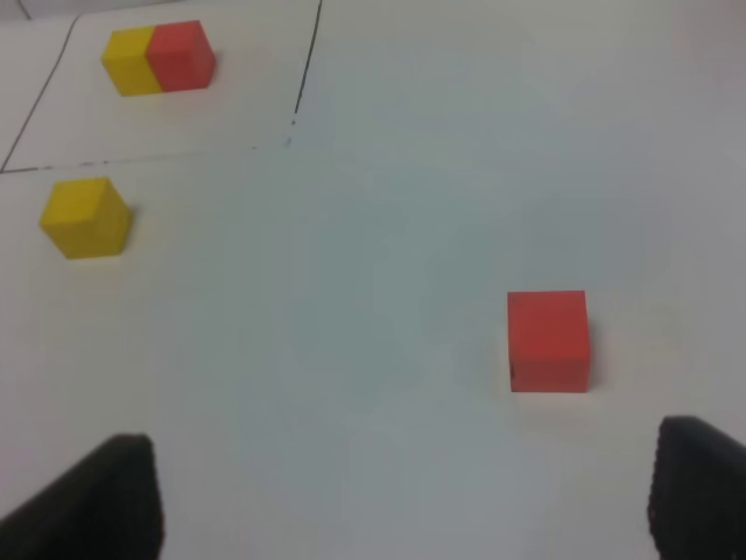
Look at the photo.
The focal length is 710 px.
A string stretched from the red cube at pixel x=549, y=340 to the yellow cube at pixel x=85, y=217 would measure 30.1 cm.
